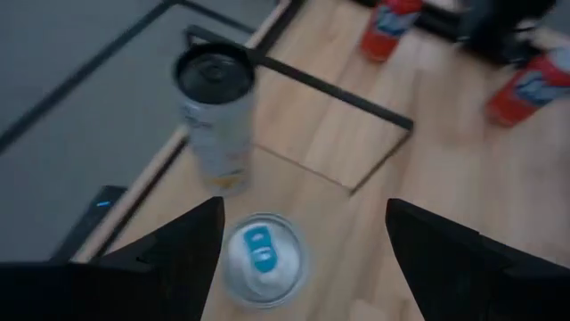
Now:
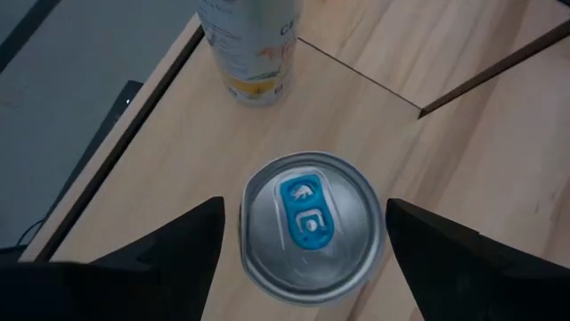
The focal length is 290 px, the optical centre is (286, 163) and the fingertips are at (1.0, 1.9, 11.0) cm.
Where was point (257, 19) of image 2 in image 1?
[226, 136]
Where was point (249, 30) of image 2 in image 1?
[221, 144]
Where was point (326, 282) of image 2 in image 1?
[273, 295]
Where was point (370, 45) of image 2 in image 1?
[310, 147]
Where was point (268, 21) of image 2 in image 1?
[234, 137]
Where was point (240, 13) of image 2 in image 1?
[215, 133]
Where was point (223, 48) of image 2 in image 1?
[203, 156]
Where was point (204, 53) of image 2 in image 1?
[186, 160]
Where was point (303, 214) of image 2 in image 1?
[258, 249]
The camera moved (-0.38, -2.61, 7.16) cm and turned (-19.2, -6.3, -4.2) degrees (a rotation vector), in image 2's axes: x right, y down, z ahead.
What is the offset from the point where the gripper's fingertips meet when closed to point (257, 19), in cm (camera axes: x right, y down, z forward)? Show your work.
Match in image 1: (226, 136)
Lens distortion: small, but the parallax is too slight for a reliable depth
Depth ≈ 12.6 cm
Right of the camera = (x - centre x) * depth / focal length = (257 - 286) * 12.6 / 290 = -1.3 cm
Down from the camera = (y - centre y) * depth / focal length = (19 - 163) * 12.6 / 290 = -6.3 cm
From the fingertips = (right, down, depth) - fingertips = (-1.3, -6.3, 12.6) - (1.0, 1.9, 11.0) = (-2.3, -8.2, 1.6) cm
Between the fingers? no
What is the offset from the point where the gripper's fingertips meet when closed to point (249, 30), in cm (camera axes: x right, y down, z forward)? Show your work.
Match in image 1: (221, 144)
Lens distortion: small
With the camera's turn undone = (221, 144) rotated by (19.2, 6.3, 4.2) degrees = (255, 38)
Shift in y = 38 - 30 = 8 px, too small to triangulate
Depth ≈ 13.3 cm
Right of the camera = (x - centre x) * depth / focal length = (249 - 286) * 13.3 / 290 = -1.7 cm
Down from the camera = (y - centre y) * depth / focal length = (30 - 163) * 13.3 / 290 = -6.1 cm
From the fingertips = (right, down, depth) - fingertips = (-1.7, -6.1, 13.3) - (1.0, 1.9, 11.0) = (-2.7, -8.0, 2.3) cm
Between the fingers? no
